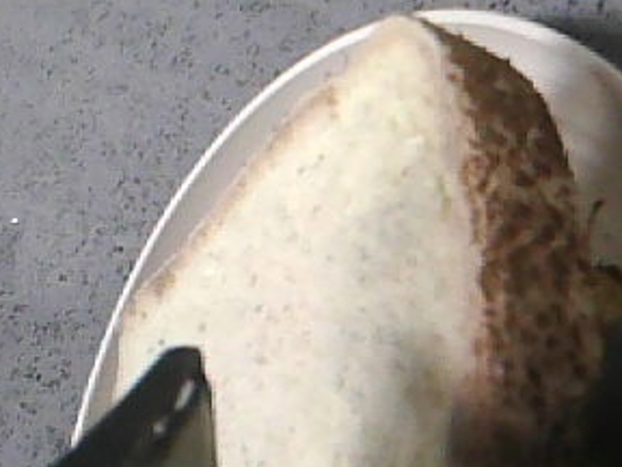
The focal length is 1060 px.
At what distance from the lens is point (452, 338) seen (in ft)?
0.401

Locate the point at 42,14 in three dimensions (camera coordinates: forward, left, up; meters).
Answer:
(0.459, 0.115, 0.094)

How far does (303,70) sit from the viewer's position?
0.812 feet

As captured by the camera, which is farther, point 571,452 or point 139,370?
point 139,370

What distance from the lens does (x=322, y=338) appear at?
156 mm

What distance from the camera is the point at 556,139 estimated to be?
12.8 cm

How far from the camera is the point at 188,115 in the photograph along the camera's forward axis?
339 mm

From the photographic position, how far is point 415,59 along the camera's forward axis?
14.2 cm

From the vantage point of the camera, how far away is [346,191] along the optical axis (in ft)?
0.510

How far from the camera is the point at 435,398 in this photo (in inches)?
4.88

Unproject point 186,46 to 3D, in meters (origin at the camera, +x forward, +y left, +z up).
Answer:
(0.353, 0.041, 0.062)

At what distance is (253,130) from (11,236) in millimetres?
184

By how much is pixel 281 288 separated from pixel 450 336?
5.3cm

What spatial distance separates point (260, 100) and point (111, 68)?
150 mm

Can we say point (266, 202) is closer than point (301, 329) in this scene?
No

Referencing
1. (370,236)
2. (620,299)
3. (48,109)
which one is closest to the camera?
(370,236)

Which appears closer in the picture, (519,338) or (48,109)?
(519,338)

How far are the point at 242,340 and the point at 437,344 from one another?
64mm

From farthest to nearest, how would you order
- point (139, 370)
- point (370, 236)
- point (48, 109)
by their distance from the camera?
1. point (48, 109)
2. point (139, 370)
3. point (370, 236)

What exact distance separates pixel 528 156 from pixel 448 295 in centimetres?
1.9

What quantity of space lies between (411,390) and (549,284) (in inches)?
0.90

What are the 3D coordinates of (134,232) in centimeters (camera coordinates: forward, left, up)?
(34.5, 5.6, 0.1)

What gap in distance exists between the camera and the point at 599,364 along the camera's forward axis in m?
0.112
